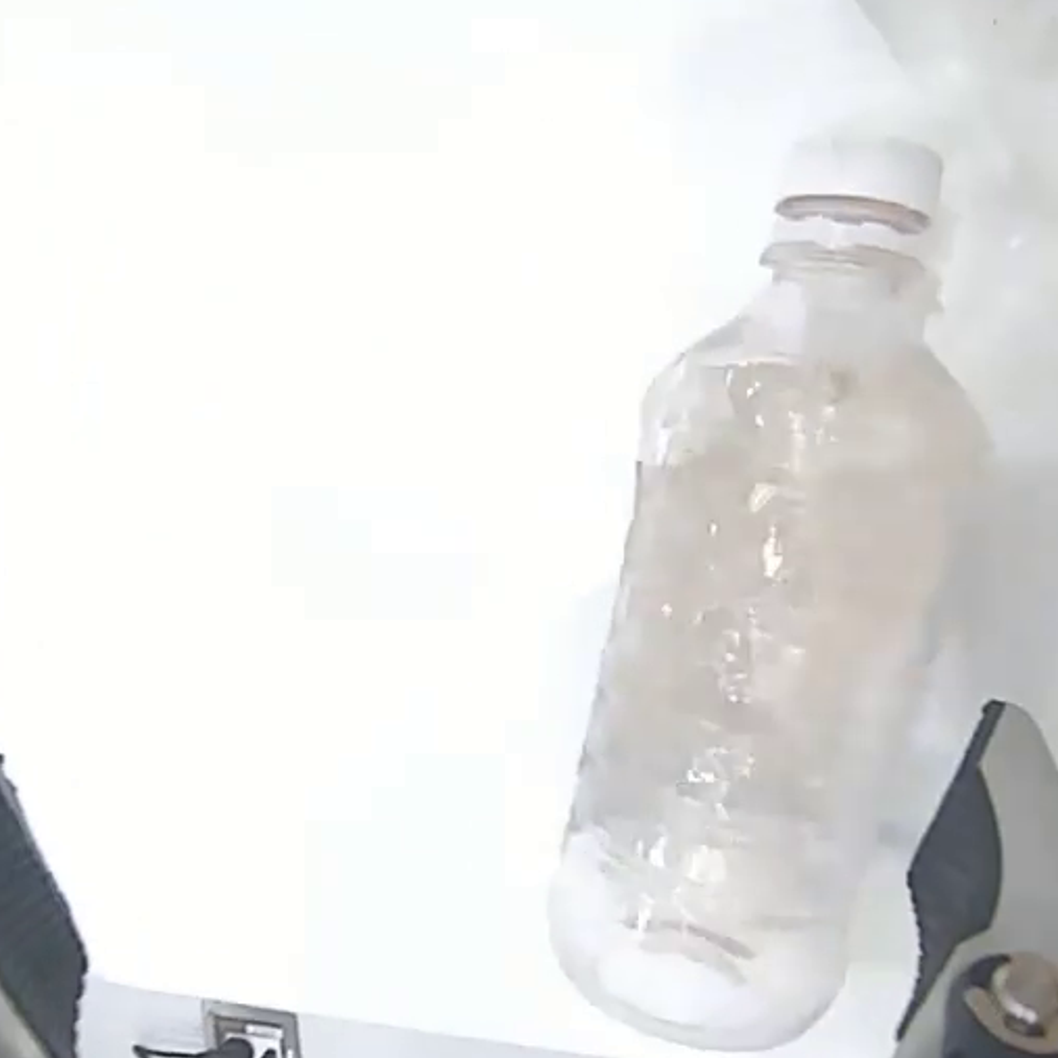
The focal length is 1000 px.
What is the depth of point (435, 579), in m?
0.268
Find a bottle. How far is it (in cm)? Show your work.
Position in the image: (806, 458)
Edges: (627, 546), (934, 632)
Size in the image = √((934 - 627)² + (632 - 546)²) = 319 px
Physical size ≈ 5.9 cm
Depth = focal length × physical size / size in the image = 1000 × 5.9 / 319 = 18.5 cm
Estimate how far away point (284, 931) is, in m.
0.304
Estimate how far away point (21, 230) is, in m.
0.289
